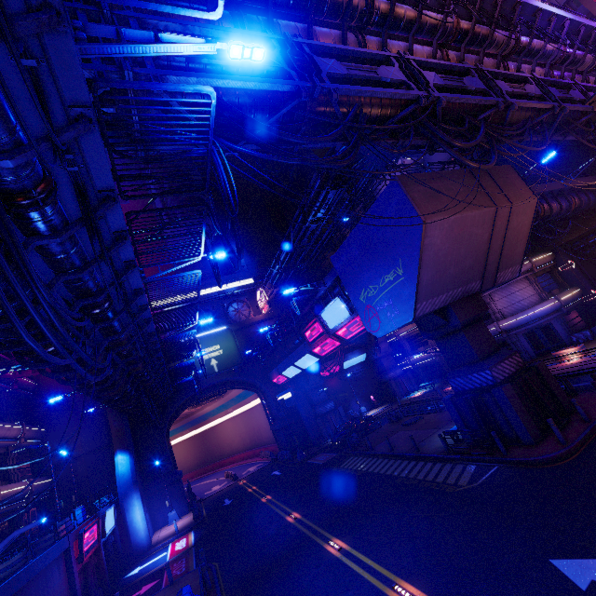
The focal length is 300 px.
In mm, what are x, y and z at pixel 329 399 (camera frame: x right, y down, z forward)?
(4498, 14569, 42969)

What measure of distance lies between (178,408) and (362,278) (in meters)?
31.5

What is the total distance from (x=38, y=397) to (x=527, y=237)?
147 ft

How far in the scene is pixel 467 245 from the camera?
1555cm

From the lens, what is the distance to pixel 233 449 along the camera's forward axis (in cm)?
5544

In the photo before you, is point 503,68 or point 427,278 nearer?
point 427,278

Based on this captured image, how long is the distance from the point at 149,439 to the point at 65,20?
124 ft

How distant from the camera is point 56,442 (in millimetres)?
29484

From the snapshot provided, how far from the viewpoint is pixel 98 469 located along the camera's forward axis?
3014 centimetres

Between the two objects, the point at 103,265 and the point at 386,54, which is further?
the point at 386,54

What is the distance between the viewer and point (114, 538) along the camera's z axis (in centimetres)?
2381

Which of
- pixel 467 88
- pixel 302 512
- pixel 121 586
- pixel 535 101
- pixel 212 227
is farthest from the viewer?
pixel 212 227

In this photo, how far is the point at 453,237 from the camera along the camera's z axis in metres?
14.8

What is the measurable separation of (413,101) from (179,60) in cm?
858

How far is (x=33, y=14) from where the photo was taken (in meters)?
3.71

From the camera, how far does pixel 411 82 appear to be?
11.0 meters

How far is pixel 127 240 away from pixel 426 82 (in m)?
12.3

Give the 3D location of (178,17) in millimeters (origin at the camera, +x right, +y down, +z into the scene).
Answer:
(-3426, -8038, 8531)

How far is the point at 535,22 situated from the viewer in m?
15.2

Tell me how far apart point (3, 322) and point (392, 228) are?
14.4 m

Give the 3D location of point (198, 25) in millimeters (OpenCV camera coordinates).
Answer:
(-2709, -7441, 8141)

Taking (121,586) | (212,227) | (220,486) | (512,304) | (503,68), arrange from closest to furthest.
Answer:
(503,68) < (121,586) < (512,304) < (220,486) < (212,227)

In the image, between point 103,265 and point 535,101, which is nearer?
point 103,265
